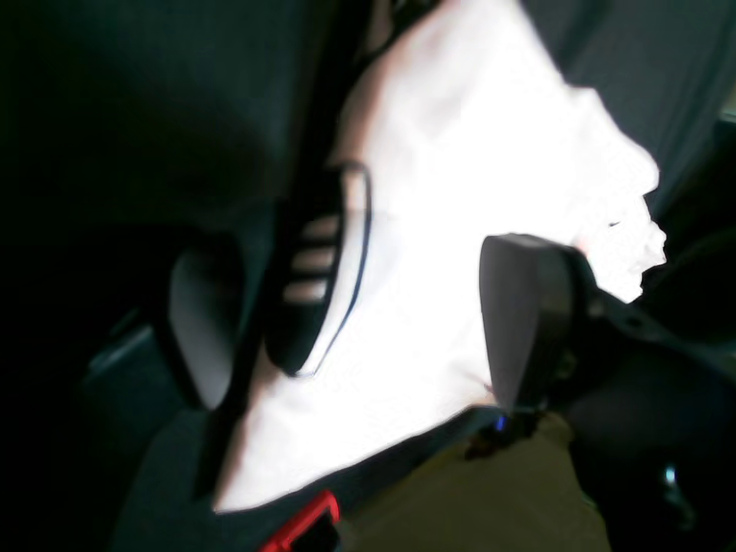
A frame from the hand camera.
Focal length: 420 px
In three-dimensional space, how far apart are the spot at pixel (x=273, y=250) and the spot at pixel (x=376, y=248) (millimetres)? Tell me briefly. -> Around 34 mm, point to point.
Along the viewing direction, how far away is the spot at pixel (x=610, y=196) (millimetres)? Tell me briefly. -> Roughly 238 mm.
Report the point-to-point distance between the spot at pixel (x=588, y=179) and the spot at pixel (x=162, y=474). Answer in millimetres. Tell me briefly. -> 231 mm
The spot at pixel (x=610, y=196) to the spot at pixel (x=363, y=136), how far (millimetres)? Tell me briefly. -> 187 mm or so.
